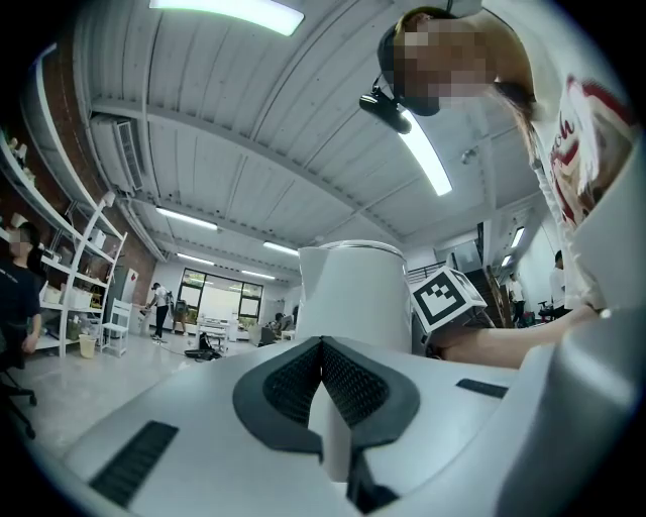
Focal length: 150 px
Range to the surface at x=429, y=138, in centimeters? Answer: 100.9 centimeters
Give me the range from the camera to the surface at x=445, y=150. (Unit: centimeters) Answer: 141.9 centimeters
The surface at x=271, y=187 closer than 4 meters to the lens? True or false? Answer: true
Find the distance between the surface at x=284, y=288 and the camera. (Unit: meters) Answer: 5.860 meters
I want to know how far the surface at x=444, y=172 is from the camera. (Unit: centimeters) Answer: 129.4 centimeters
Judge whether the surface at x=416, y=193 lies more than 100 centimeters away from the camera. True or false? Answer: true
